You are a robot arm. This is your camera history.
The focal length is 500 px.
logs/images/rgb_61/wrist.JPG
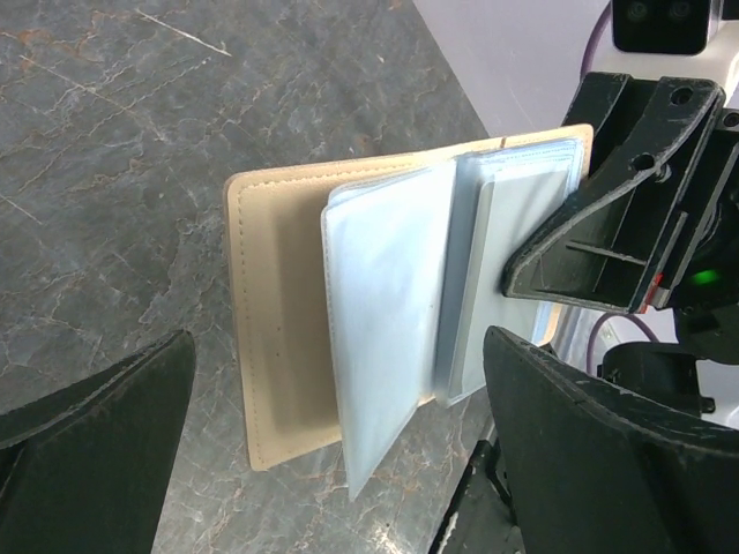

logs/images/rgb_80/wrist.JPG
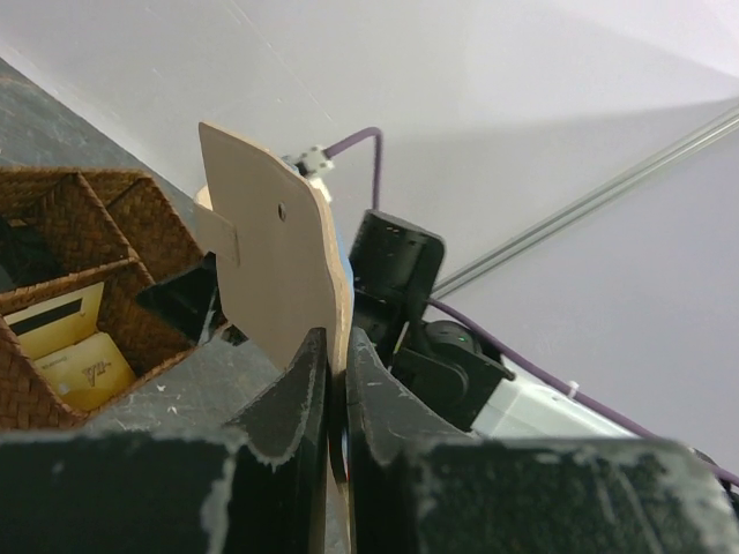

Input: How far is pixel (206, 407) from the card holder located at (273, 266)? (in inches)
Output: 15.5
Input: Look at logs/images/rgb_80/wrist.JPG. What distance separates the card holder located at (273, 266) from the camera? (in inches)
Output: 7.2
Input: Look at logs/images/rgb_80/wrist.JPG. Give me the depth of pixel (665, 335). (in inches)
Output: 34.2
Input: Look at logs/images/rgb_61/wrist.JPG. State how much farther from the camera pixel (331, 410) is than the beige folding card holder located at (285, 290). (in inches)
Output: 1.1
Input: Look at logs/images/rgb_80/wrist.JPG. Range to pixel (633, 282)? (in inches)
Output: 36.8
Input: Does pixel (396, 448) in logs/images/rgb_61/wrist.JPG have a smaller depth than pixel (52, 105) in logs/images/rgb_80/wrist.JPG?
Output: yes
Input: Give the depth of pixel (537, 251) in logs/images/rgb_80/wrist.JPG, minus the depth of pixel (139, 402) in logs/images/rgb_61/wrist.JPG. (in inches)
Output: 37.7
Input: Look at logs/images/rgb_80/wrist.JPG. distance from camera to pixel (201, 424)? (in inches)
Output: 19.9
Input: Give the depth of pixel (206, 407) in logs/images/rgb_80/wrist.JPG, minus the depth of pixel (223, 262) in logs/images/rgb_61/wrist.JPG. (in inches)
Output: 8.7
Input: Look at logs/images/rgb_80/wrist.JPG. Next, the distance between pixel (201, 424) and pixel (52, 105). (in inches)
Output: 16.3
